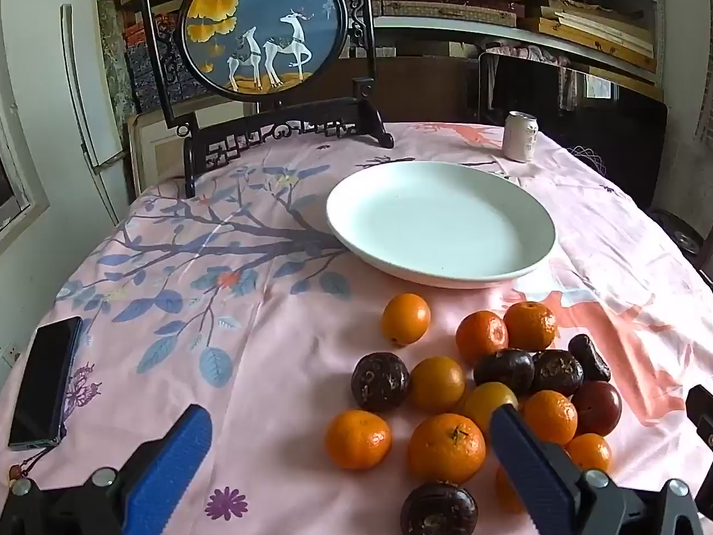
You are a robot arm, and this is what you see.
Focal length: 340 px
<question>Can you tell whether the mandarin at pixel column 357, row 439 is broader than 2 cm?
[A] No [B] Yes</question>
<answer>B</answer>
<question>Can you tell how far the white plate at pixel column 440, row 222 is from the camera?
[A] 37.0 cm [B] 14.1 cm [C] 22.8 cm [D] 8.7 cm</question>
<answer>A</answer>
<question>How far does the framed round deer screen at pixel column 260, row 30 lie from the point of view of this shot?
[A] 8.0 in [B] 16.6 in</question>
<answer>B</answer>
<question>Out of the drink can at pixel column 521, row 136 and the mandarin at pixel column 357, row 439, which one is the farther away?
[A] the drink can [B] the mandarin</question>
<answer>A</answer>
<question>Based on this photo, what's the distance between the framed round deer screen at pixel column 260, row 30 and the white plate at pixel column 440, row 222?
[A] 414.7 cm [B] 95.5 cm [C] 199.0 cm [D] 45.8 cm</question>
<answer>D</answer>
